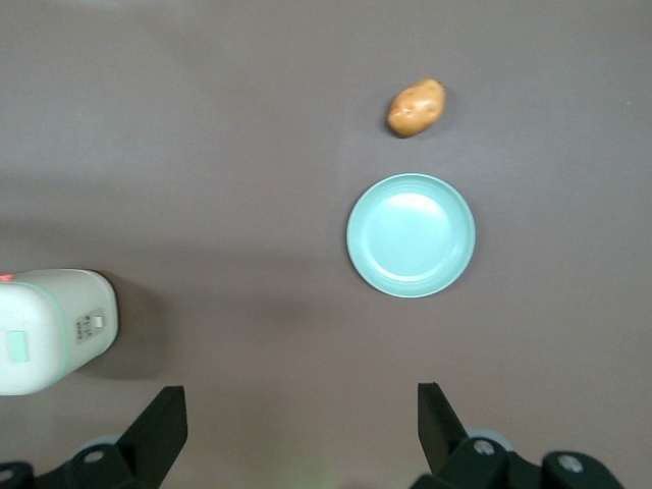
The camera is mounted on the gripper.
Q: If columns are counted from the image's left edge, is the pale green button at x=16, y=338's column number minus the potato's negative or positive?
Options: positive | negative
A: negative
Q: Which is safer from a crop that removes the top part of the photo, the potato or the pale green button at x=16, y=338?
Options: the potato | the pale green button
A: the pale green button
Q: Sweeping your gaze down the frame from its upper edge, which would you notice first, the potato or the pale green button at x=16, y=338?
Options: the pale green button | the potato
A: the potato
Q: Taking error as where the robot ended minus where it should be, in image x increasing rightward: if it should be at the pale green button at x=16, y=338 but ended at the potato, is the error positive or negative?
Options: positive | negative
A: positive
